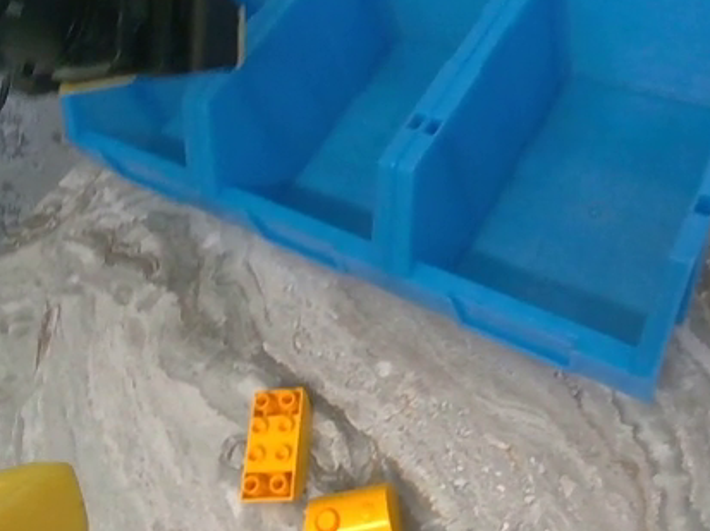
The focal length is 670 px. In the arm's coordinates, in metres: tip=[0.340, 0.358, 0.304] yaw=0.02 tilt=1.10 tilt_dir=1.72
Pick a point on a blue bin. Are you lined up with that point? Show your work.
Blue bin: at (492, 121)
Spot straight below the gripper: below the picture
Error right in the picture ≈ 0.008 m
Error up in the picture ≈ 0.273 m
Picture right, in the arm's axes = (cos(yaw), sin(yaw)) = (cos(0.02), sin(0.02)) = (1.000, 0.020)
Picture up, in the arm's axes = (-sin(yaw), cos(yaw)) = (-0.020, 1.000)
Move = error right * picture right + error up * picture up = 0.008 * (1.000, 0.020) + 0.273 * (-0.020, 1.000) = (0.003, 0.273) m
Goal = tip + move = (0.340, 0.358) + (0.003, 0.273) = (0.343, 0.631) m
Length of the move = sqrt(0.003^2 + 0.273^2) = 0.273 m
Lined up (within 0.02 m)? 0.273 >= 0.02, so no
